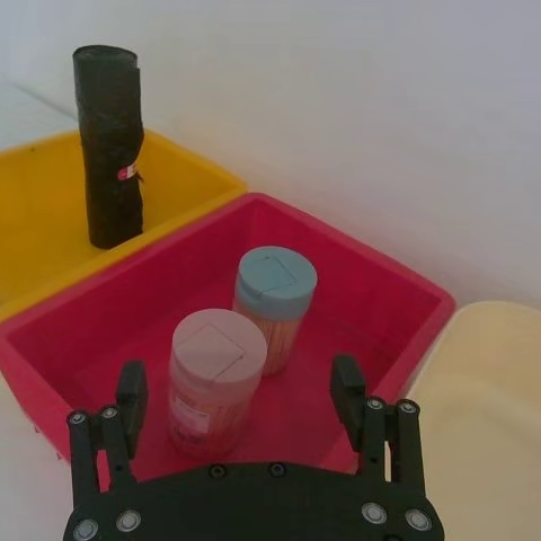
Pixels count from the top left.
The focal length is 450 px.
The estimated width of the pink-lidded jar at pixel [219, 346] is 4.3 centimeters.
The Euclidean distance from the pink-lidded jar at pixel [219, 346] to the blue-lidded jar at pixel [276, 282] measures 6.2 centimeters.
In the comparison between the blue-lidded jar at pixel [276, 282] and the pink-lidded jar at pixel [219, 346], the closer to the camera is the pink-lidded jar.
